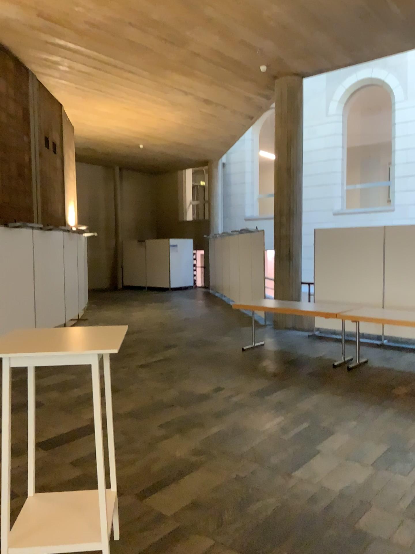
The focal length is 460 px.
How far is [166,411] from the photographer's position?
4438 millimetres

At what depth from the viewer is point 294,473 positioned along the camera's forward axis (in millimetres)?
3221

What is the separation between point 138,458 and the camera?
11.3 ft

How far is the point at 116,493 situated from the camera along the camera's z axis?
2.97m

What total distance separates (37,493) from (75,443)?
1003 mm

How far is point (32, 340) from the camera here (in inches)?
84.6

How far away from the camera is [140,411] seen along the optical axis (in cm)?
445

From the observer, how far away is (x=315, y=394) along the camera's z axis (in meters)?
4.90

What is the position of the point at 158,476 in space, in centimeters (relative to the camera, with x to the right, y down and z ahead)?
(-34, 142, 319)

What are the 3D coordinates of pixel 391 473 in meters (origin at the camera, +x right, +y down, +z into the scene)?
(1.29, 1.42, 3.23)

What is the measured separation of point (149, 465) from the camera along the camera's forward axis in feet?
11.0

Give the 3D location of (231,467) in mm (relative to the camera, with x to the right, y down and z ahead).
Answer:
(177, 1412, 3320)

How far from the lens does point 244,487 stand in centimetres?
306

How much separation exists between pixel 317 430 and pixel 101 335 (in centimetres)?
249
